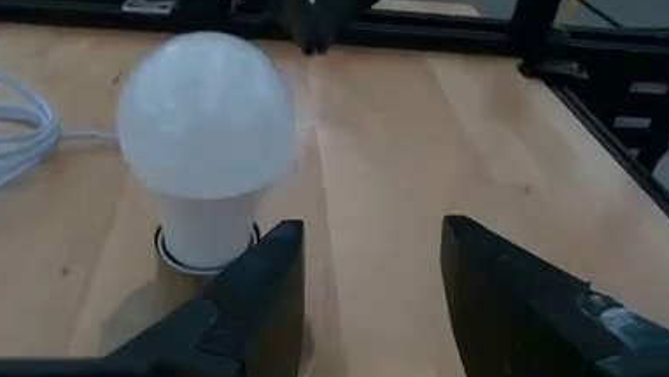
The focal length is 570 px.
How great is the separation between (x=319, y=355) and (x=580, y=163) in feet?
0.943

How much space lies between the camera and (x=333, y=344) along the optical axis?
0.283 meters

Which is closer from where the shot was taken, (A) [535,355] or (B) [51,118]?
(A) [535,355]

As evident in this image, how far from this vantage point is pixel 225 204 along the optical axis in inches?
7.76

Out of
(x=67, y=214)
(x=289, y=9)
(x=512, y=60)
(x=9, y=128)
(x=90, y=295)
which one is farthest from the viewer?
(x=512, y=60)

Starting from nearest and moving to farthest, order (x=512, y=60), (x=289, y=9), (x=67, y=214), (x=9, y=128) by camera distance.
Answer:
(x=289, y=9) < (x=67, y=214) < (x=9, y=128) < (x=512, y=60)

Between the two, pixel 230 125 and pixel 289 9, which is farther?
pixel 289 9

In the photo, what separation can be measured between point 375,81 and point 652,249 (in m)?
0.272

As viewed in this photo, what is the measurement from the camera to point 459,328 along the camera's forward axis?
3.86 inches

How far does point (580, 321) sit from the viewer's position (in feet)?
0.224

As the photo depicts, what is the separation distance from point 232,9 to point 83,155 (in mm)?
264

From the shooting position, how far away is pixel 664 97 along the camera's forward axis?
2.177 feet

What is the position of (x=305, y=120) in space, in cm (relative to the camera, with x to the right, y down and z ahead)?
(-2.4, -5.6, 46.0)

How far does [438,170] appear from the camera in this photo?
1.388 feet

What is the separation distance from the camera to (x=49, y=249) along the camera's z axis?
0.308 metres

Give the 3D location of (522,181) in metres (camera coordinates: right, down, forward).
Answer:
(0.139, -0.006, 0.425)

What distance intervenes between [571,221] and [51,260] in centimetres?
32.5

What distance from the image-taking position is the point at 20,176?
0.356 metres

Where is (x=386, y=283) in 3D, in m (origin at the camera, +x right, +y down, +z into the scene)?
(0.028, 0.052, 0.322)

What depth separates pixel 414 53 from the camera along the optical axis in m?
0.609

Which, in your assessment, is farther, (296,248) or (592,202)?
(592,202)

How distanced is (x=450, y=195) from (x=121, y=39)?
36.2 cm

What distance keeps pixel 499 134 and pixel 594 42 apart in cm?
24.9
